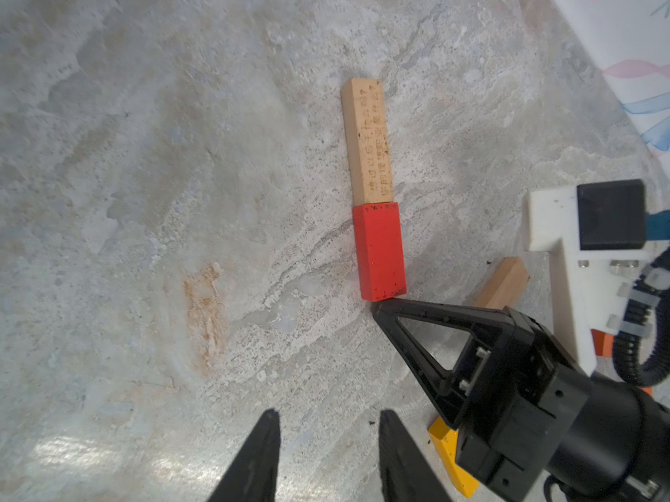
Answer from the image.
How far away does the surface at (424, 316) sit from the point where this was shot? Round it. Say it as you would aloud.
Eighteen centimetres

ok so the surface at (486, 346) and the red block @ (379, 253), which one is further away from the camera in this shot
The red block @ (379, 253)

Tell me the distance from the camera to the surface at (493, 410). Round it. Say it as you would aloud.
Fifteen centimetres

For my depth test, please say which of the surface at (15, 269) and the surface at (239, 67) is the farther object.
The surface at (239, 67)

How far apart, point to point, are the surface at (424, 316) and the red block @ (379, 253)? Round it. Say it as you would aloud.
Five centimetres

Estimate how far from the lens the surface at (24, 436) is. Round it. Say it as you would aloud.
Thirteen centimetres

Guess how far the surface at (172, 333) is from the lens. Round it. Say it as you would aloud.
Fifteen centimetres

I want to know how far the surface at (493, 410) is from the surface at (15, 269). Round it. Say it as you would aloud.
Twenty-three centimetres

